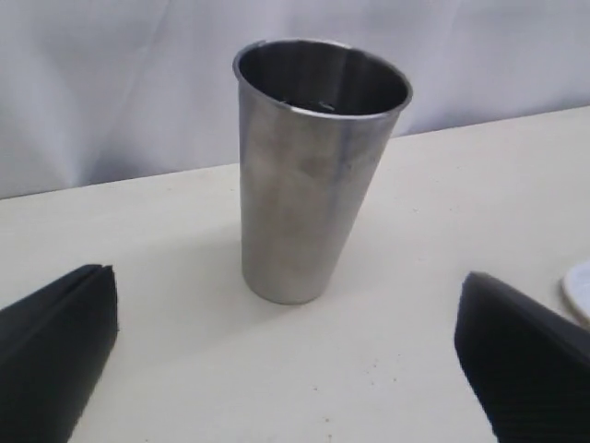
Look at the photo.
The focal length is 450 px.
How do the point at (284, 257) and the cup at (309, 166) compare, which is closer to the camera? cup at (309, 166)
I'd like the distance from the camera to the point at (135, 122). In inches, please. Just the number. 14.0
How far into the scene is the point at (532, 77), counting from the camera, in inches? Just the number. 21.1
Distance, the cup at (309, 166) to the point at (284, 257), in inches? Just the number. 2.8
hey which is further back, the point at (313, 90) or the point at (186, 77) point at (186, 77)
